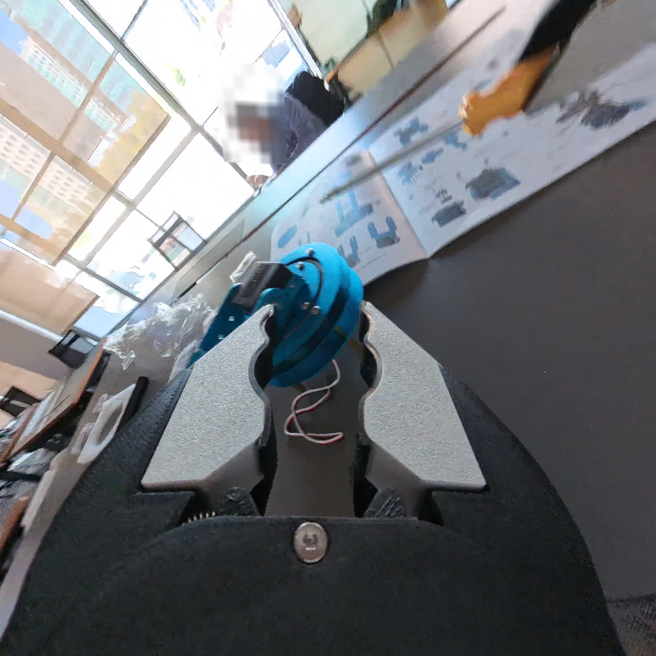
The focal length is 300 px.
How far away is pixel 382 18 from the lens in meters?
2.488

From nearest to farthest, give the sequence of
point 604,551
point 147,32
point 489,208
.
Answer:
point 604,551, point 489,208, point 147,32

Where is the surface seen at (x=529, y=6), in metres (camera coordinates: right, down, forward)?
(0.249, -0.400, 0.390)

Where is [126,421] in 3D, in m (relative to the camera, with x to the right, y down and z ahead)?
(-0.337, 0.155, 0.485)

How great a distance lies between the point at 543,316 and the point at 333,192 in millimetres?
328

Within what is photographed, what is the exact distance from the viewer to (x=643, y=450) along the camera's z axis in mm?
133

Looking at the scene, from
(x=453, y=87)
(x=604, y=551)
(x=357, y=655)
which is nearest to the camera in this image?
(x=357, y=655)

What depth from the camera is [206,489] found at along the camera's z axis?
0.201 feet

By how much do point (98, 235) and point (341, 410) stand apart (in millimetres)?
4559

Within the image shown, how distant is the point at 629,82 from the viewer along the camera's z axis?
0.238 metres

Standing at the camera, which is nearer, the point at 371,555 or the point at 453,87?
the point at 371,555

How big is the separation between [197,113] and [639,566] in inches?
152.73

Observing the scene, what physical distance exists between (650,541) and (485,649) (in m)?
0.137

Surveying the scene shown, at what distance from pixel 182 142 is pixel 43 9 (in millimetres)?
1203

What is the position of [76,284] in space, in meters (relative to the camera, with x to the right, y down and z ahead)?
(-3.360, -0.577, 3.885)

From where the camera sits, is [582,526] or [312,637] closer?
[312,637]

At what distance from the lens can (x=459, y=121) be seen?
351 mm

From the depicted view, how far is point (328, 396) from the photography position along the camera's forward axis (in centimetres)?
25.5

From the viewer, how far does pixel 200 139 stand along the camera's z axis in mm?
3117

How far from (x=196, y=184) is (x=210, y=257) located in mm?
3316

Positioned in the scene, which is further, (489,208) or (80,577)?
(489,208)

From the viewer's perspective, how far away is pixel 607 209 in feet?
0.647

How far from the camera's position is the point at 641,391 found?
14.3 cm
